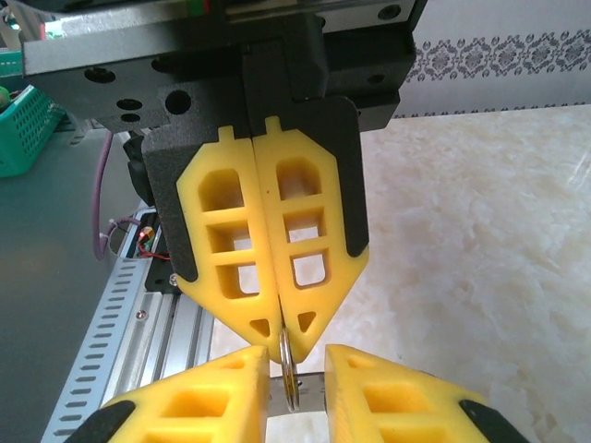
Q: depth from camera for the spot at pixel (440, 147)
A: Depth: 56.7 centimeters.
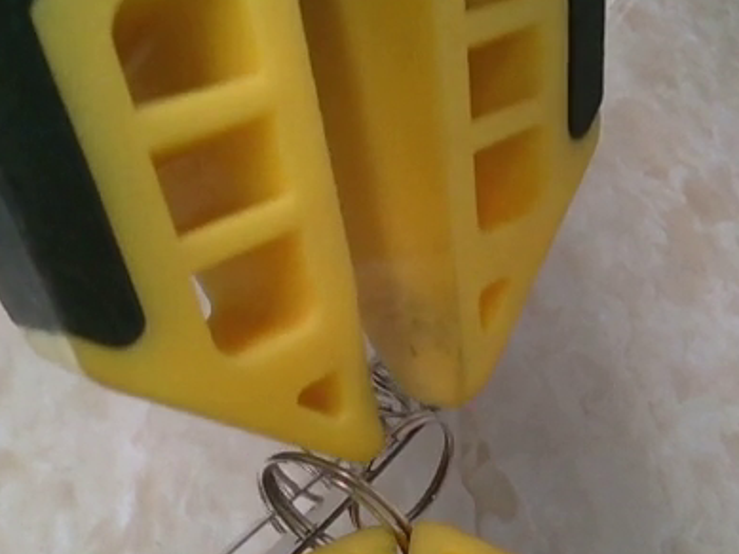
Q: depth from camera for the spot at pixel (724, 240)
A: Depth: 49.8 centimeters.
